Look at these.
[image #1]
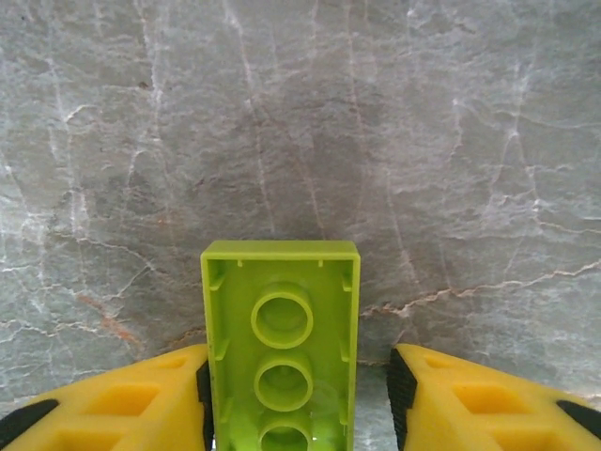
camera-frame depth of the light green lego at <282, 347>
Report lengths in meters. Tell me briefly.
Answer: Roughly 0.080 m.
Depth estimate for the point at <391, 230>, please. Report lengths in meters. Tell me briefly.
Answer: Depth: 0.085 m.
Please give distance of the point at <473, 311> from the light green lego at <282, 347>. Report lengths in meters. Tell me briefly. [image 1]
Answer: approx 0.048 m
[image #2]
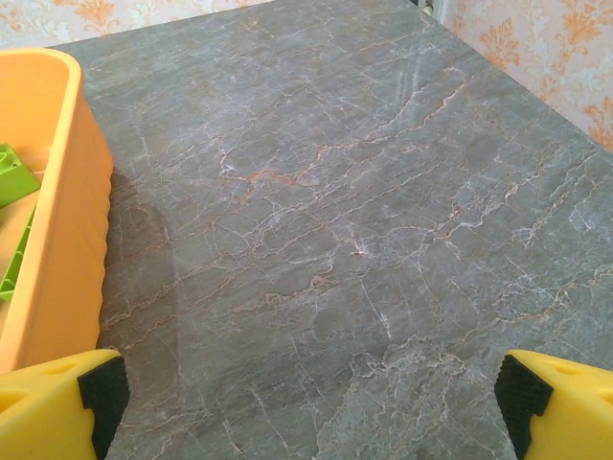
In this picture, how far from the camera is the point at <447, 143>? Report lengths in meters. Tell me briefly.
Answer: The depth is 0.239 m.
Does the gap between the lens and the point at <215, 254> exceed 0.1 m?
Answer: yes
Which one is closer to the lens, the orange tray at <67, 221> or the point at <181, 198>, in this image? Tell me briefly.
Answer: Closer: the orange tray at <67, 221>
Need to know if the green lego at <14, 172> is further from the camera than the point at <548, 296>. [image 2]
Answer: yes
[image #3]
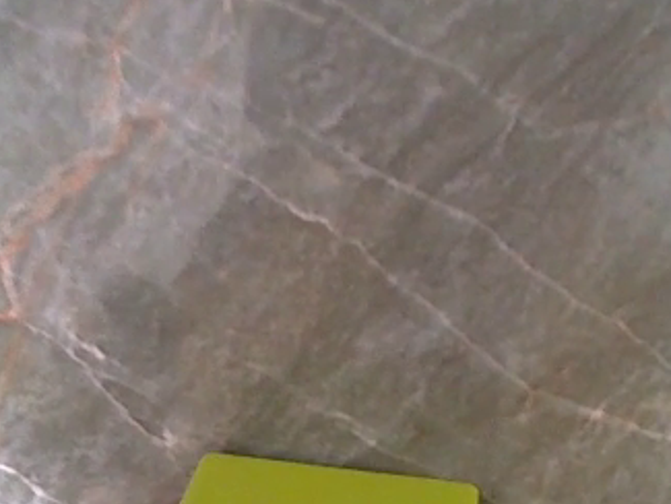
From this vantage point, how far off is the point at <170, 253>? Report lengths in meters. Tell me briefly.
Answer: The point at <170, 253> sits about 0.085 m away.
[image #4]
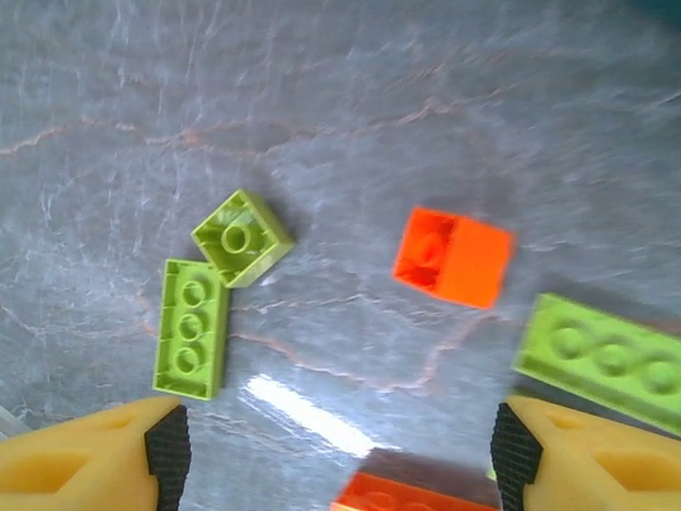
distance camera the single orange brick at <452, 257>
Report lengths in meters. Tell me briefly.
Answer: It's about 0.184 m away.
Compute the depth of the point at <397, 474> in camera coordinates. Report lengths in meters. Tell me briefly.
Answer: Depth: 0.219 m.
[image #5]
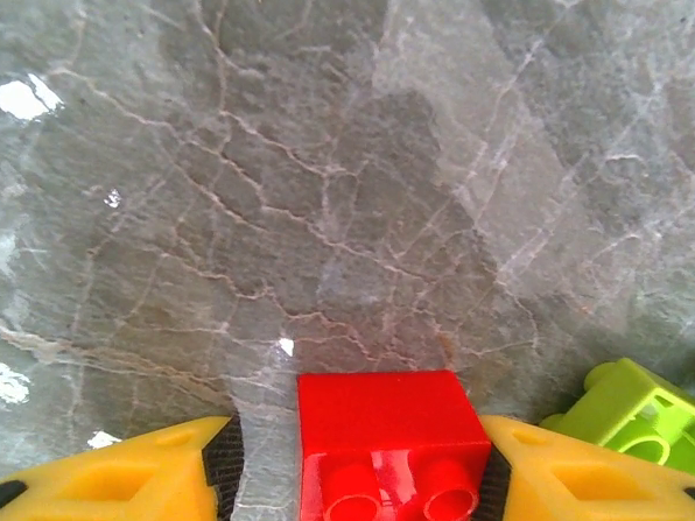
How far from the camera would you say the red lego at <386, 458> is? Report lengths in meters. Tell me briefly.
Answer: Maybe 0.075 m.
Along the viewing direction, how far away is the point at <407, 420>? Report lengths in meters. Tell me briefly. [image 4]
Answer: Depth: 0.218 m.
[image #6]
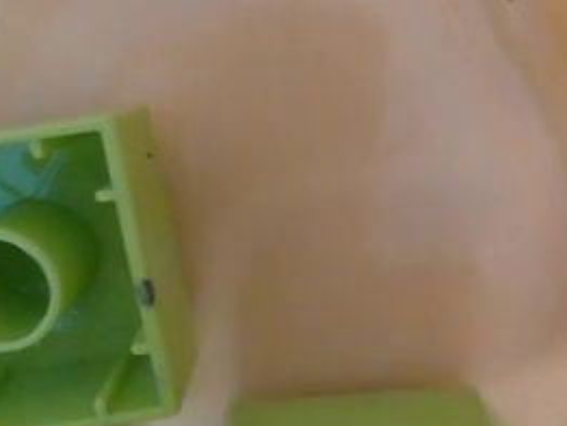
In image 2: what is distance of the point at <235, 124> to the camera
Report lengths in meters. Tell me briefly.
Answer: 0.265 m.
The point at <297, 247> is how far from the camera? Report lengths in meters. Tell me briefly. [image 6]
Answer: Looks like 0.109 m.
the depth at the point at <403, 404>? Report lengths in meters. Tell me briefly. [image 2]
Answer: Its depth is about 0.145 m.
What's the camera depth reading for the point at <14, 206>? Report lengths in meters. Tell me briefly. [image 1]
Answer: The depth is 0.086 m.
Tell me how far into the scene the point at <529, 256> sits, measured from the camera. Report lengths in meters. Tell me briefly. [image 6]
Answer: That's 0.108 m.
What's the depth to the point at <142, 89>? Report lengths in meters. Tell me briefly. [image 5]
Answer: Its depth is about 0.063 m.
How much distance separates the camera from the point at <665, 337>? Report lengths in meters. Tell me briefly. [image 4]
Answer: 0.178 m, roughly.
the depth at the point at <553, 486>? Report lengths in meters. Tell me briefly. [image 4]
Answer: 0.071 m or so.
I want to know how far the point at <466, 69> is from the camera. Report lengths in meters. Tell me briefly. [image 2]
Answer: Approximately 0.291 m.
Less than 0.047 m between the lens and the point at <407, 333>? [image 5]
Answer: no
